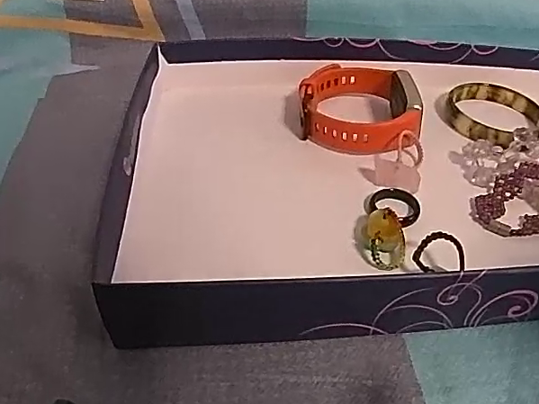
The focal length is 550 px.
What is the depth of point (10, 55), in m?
0.339
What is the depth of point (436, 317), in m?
0.186
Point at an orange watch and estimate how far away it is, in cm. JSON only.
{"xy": [328, 82], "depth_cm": 29.8}
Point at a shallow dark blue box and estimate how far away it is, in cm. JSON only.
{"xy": [143, 313], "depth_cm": 16.7}
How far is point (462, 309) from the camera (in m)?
0.185
